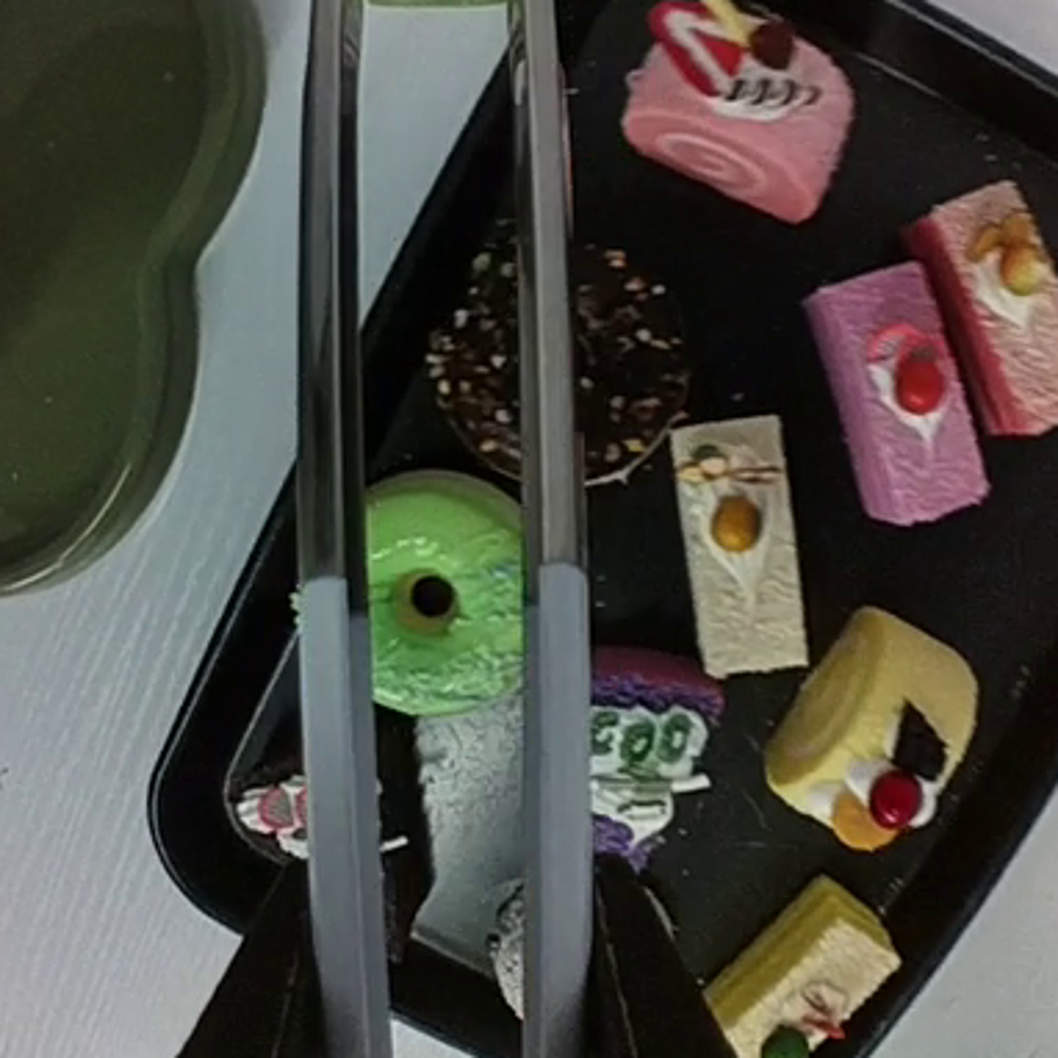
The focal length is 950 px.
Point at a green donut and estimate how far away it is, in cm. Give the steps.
Pixel: (444, 535)
Endpoints: (441, 471), (451, 712)
Size in the image = sqrt((451 - 441)^2 + (712 - 471)^2) = 241 px
Real size: about 6.5 cm
Distance = focal length * real size / size in the image = 950 * 6.5 / 241 = 25.6 cm
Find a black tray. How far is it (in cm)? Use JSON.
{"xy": [1034, 583], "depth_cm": 25.1}
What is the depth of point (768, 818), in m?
0.262
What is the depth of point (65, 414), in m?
0.291
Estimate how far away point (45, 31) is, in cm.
29.6
